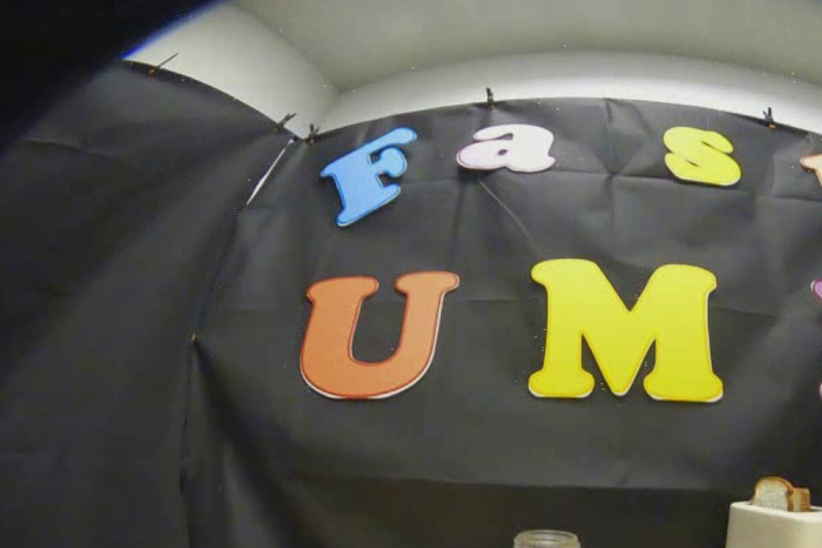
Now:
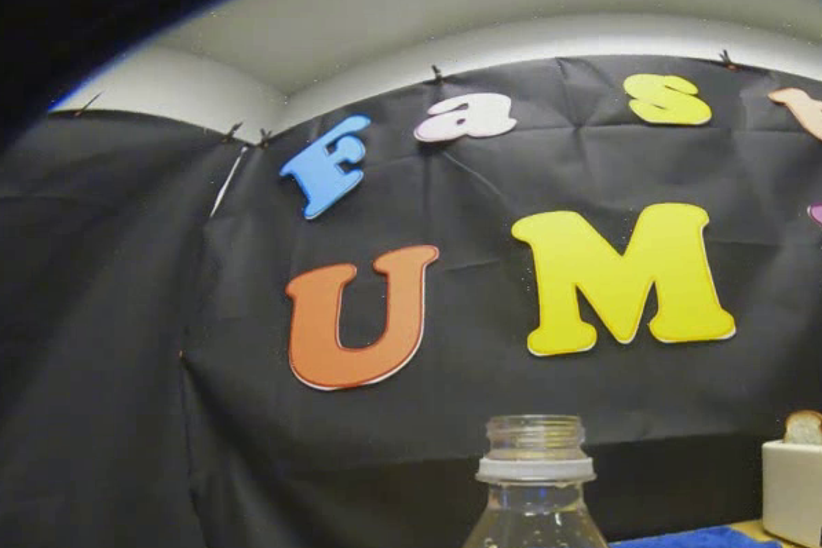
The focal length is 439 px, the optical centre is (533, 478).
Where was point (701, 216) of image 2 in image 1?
[710, 281]
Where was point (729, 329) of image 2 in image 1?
[716, 393]
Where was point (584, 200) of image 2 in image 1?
[604, 251]
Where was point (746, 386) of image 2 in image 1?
[725, 448]
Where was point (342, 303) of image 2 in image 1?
[359, 316]
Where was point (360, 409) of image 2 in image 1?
[360, 421]
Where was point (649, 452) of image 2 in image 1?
[626, 499]
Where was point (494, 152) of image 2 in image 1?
[529, 189]
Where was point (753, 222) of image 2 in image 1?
[758, 291]
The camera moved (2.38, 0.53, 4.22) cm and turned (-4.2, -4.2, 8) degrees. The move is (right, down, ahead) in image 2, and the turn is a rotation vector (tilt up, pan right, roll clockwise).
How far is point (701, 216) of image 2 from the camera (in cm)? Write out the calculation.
Match in image 1: (710, 281)
Lens distortion: too large to triangulate
Estimated depth ≈ 58.1 cm
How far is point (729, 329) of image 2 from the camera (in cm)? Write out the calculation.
Match in image 1: (716, 393)
Lens distortion: too large to triangulate
Estimated depth ≈ 59.9 cm
